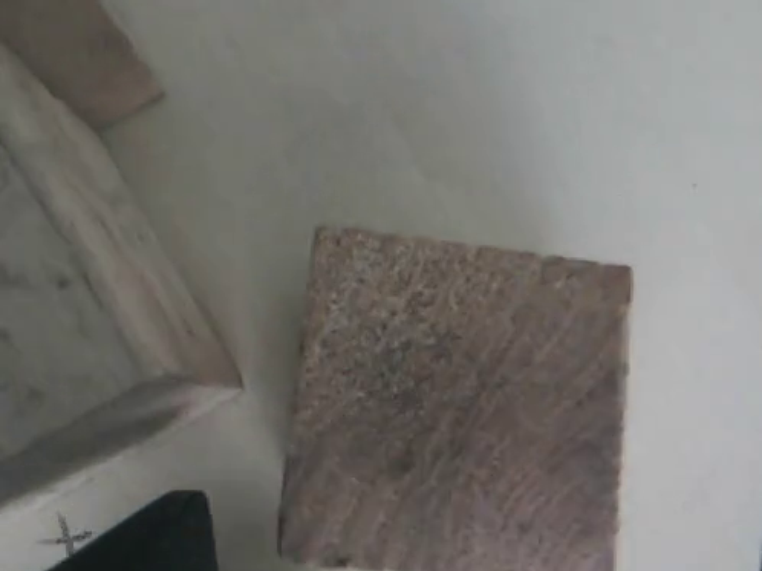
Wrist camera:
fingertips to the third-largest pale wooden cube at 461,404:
0.9 inches.
